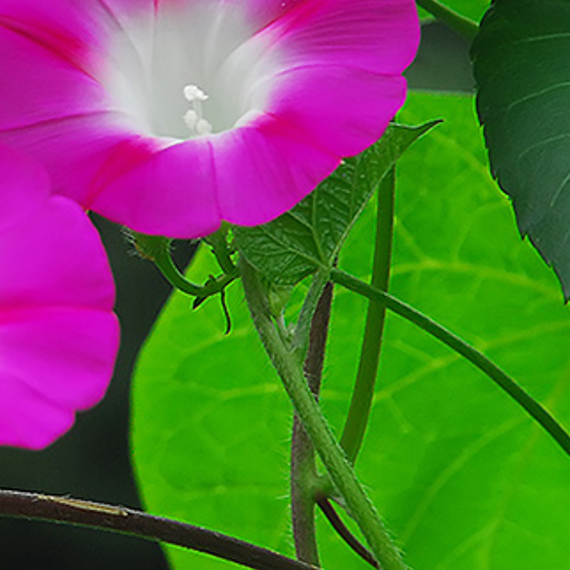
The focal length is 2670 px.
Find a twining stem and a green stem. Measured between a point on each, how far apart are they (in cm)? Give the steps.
Twining stem: at (353, 489), depth ≈ 31.7 cm
Green stem: at (374, 321), depth ≈ 40.6 cm
Gap across the image ≈ 1.9 cm
Depth gap = 40.6 - 31.7 = 8.9 cm
Total distance = sqrt(gap across the image^2 + depth gap^2) = sqrt(1.9^2 + 8.9^2) = 9.1 cm
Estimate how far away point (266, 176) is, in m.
0.291
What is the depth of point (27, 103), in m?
0.300
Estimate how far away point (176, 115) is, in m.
0.317
